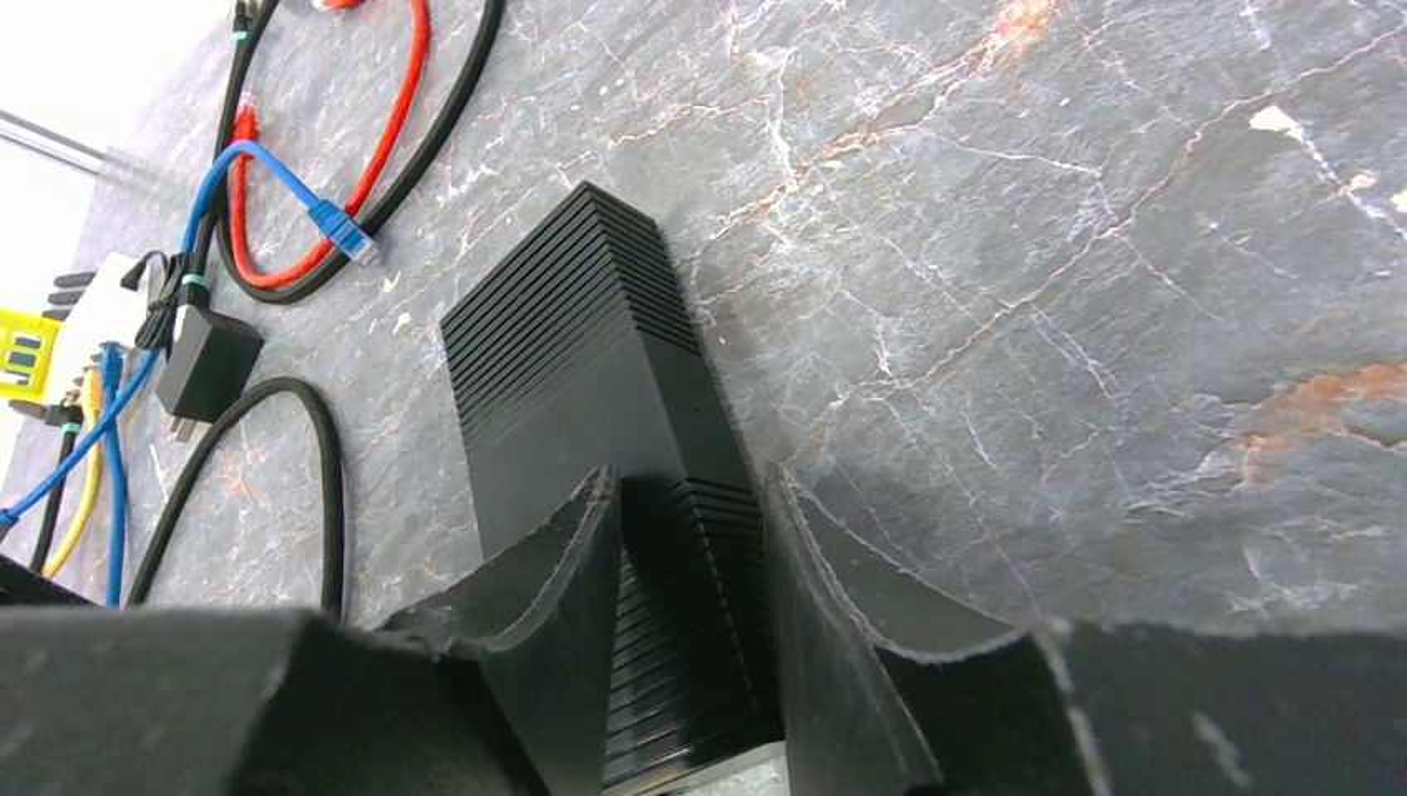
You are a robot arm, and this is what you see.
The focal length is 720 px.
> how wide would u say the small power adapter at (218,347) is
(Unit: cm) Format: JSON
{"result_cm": 4.1}
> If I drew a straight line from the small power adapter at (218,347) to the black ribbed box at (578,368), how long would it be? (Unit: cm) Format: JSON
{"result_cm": 27.0}
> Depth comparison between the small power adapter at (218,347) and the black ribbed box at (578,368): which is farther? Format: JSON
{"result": "small power adapter"}
